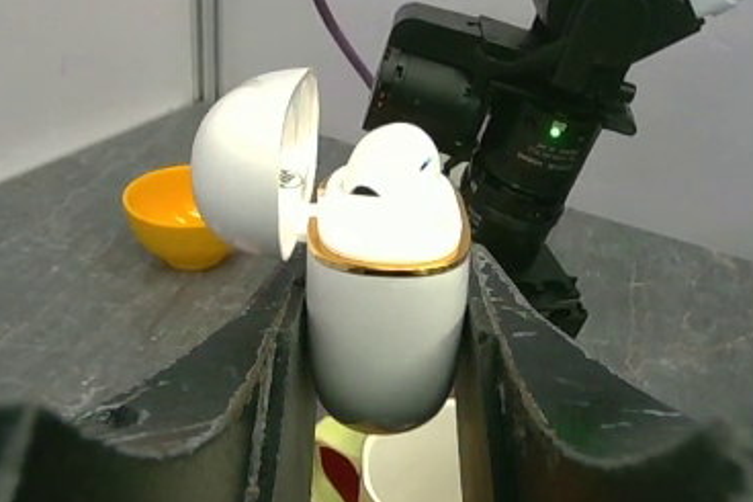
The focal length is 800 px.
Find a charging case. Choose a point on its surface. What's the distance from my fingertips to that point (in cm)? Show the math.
Where the fingertips would meet: pixel (391, 266), depth ≈ 14.9 cm
Charging case: pixel (385, 242), depth ≈ 10.5 cm
Ahead = object depth - fingertip depth = 10.5 - 14.9 = -4.4 cm
Right of the fingertips ≈ 0.0 cm
Down from the fingertips ≈ -0.8 cm
Distance = sqrt(ahead^2 + right^2 + down^2) = sqrt((-4.4)^2 + 0.0^2 + (-0.8)^2) = 4.5 cm
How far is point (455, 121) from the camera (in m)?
0.398
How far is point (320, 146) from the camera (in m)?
0.929
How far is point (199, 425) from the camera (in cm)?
7.2
